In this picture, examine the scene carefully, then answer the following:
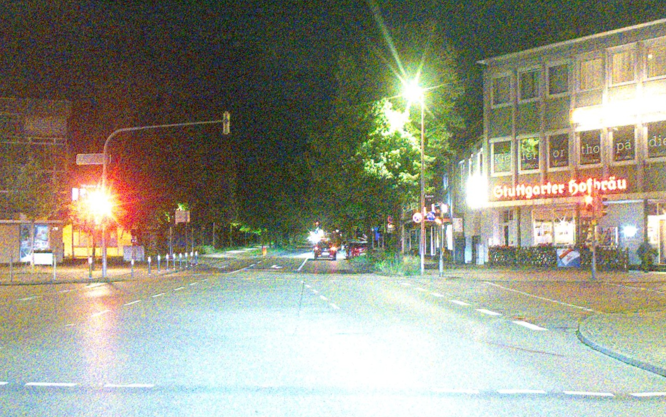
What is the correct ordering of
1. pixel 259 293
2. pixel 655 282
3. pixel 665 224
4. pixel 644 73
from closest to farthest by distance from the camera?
1. pixel 259 293
2. pixel 655 282
3. pixel 644 73
4. pixel 665 224

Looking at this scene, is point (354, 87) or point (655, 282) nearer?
point (655, 282)

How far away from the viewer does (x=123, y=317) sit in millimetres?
15431

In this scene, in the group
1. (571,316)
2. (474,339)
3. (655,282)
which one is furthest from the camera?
(655,282)

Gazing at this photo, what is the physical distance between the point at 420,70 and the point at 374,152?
17.1 feet

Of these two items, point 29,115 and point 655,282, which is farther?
point 29,115

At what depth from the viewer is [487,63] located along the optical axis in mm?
41405

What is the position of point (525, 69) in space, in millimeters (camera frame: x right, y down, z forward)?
(9414, -6466, 39818)

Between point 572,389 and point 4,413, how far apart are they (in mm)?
5695

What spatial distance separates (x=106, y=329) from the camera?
13.5 metres

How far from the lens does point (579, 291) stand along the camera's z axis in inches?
984

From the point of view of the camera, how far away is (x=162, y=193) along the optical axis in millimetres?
58045

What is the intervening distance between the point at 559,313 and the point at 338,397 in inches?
428

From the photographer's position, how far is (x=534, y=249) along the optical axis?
137ft

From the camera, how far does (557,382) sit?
8.91 m

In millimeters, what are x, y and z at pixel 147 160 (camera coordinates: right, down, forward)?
(-13330, -3268, 57174)

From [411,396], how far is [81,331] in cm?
696

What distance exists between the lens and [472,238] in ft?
170

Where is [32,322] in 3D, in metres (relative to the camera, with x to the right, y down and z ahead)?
(-5.53, 2.00, 14.54)

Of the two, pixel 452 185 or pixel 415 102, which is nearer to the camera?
pixel 415 102

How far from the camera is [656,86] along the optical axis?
34.9 meters

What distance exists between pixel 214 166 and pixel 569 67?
3623cm

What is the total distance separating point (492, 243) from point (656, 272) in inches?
541
